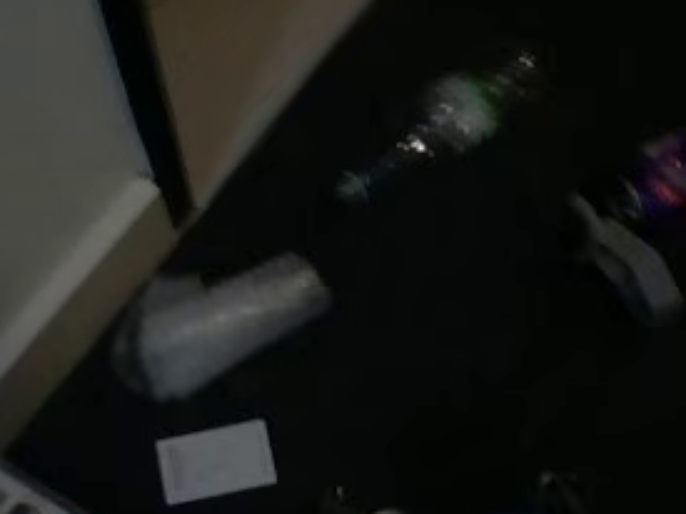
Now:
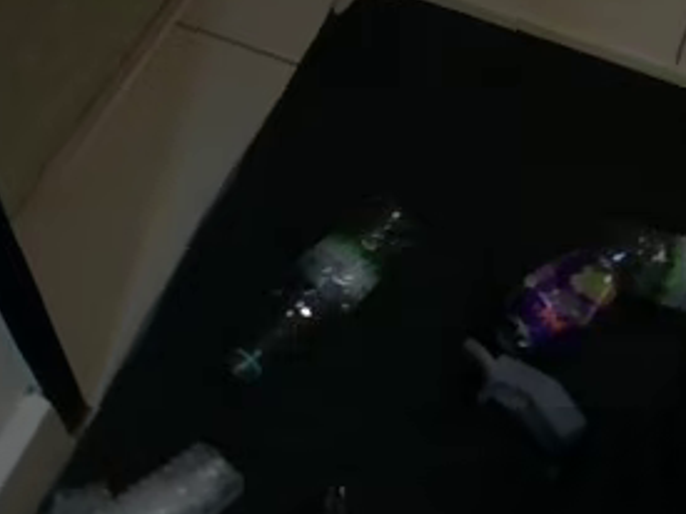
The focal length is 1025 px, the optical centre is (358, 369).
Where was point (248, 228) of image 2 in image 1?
[377, 56]
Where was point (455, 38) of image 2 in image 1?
out of view
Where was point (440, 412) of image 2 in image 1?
[535, 266]
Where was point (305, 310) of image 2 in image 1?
[418, 145]
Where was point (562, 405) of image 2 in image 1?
[660, 280]
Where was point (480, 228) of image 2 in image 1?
[612, 91]
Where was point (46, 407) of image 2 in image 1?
[154, 193]
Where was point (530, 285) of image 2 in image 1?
[649, 154]
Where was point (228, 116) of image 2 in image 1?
out of view
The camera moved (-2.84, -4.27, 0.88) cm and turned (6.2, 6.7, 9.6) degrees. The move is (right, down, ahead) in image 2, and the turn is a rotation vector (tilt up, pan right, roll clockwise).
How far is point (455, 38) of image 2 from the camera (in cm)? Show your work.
Match in image 1: out of view, so can't triangulate
Estimated depth ≈ 103.8 cm
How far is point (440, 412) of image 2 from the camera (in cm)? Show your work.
Match in image 1: (535, 266)
Lens distortion: small
Corrected for the turn = (535, 266) rotated by (-6.2, -6.7, -9.6) degrees = (403, 360)
Parallax in y = 360 − 412 = -52 px
Pixels from centre = 360 − 369 = -9 px
Depth = (focal length × move down − pixels from centre × move ahead) ÷ parallax = (1025 × (-4.27) − (-9) × 0.88) ÷ (-52) = (-4376.75 − (-7.92)) ÷ (-52) = -4368.83 ÷ (-52) = 84.0 cm
